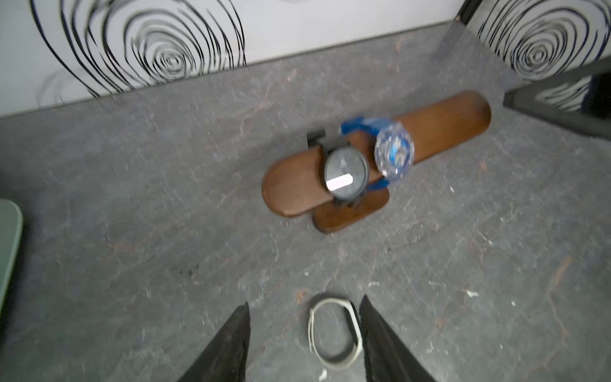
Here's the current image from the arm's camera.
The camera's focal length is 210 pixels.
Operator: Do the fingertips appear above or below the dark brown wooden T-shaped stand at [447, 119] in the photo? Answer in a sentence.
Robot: The fingertips appear below the dark brown wooden T-shaped stand at [447, 119] in the photo.
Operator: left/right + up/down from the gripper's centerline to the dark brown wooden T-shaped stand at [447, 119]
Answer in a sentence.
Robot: For a straight-on approach to the dark brown wooden T-shaped stand at [447, 119], shift the end effector 5.5 inches to the right and 2.1 inches up.
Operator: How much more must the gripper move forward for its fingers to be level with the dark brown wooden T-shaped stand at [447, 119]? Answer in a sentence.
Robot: In the pointing direction, the distance still to close between the jaws and the dark brown wooden T-shaped stand at [447, 119] is 6.1 inches.
